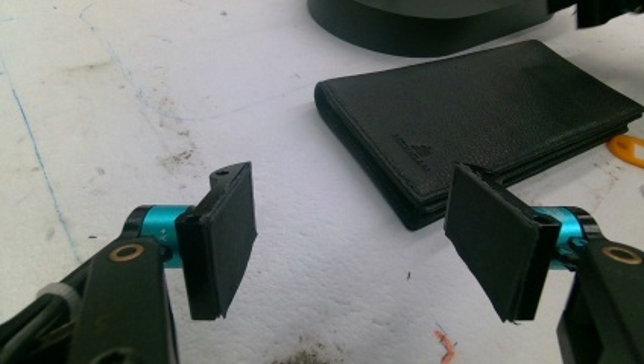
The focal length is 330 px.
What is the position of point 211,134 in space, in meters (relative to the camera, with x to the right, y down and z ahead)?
(-0.058, -0.025, 0.174)

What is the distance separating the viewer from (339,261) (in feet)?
0.440

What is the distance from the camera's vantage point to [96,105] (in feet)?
0.587

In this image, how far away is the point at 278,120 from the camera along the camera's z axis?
0.187 meters

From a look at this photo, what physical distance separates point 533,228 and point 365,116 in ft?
0.371

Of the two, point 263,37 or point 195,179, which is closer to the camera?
point 195,179

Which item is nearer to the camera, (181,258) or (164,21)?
(181,258)

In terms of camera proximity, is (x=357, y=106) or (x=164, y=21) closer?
(x=357, y=106)

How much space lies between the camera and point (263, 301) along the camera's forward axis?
0.120 metres

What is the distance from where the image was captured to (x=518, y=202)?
78mm

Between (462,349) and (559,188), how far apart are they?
112mm

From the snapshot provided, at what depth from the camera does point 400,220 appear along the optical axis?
0.151 metres

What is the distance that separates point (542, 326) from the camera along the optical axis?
4.95 inches

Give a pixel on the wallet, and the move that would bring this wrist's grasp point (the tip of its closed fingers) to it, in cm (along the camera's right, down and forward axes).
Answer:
[486,114], offset (8.1, -4.5, 6.8)

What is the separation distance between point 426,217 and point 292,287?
0.064 m

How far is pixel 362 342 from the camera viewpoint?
115 millimetres

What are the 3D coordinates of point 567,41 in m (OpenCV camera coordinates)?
(0.226, -0.130, 0.301)

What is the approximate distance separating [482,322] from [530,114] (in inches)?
4.94
